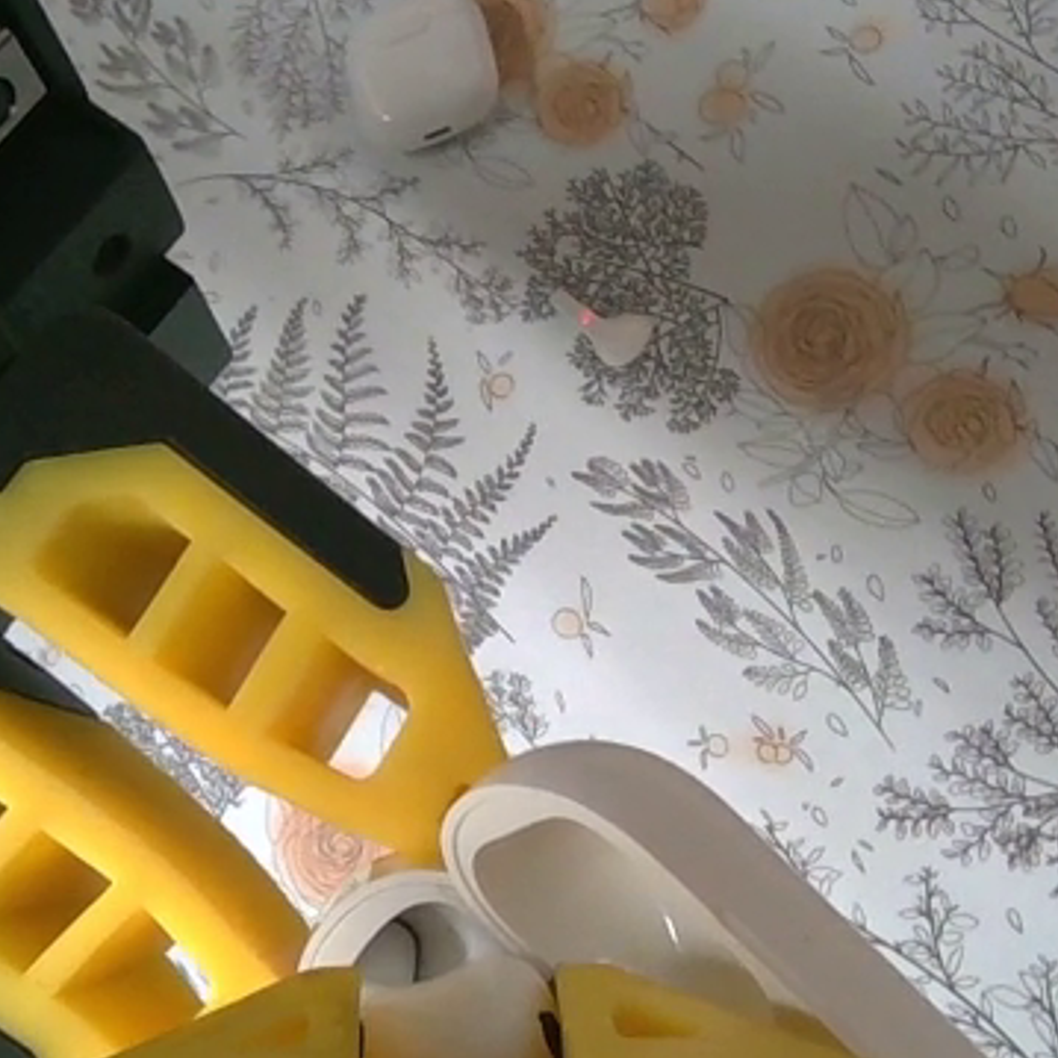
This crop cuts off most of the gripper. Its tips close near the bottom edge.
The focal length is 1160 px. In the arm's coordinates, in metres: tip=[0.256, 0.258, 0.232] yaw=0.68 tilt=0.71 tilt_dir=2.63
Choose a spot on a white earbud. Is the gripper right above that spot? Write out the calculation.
White earbud: pixel (490, 1056)
Spot straight below the gripper: (459, 1024)
Gap right in the picture ≈ 0.004 m
Gap up in the picture ≈ -0.002 m
Picture right, in the arm's axes = (cos(yaw), sin(yaw)) = (cos(0.68), sin(0.68)) = (0.778, 0.629)
Picture up, in the arm's axes = (-sin(yaw), cos(yaw)) = (-0.629, 0.778)
Move = gap right · picture right + gap up · picture up = 0.004 · (0.778, 0.629) + (-0.002) · (-0.629, 0.778) = (0.004, 0.001) m
Target = tip + move = (0.256, 0.258) + (0.004, 0.001) = (0.260, 0.259) m
Distance to move = √(0.004² + 0.001²) = 0.004 m
Lined up (within 0.02 m)? 0.004 < 0.02, so yes
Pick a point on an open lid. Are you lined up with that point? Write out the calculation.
Open lid: pixel (732, 912)
Spot straight below the gripper: (459, 1024)
Gap right in the picture ≈ 0.023 m
Gap up in the picture ≈ 0.009 m
Picture right, in the arm's axes = (cos(yaw), sin(yaw)) = (cos(0.68), sin(0.68)) = (0.778, 0.629)
Picture up, in the arm's axes = (-sin(yaw), cos(yaw)) = (-0.629, 0.778)
Move = gap right · picture right + gap up · picture up = 0.023 · (0.778, 0.629) + 0.009 · (-0.629, 0.778) = (0.012, 0.021) m
Target = tip + move = (0.256, 0.258) + (0.012, 0.021) = (0.268, 0.279) m
Distance to move = √(0.012² + 0.021²) = 0.024 m
Lined up (within 0.02 m)? 0.024 ≥ 0.02, so no
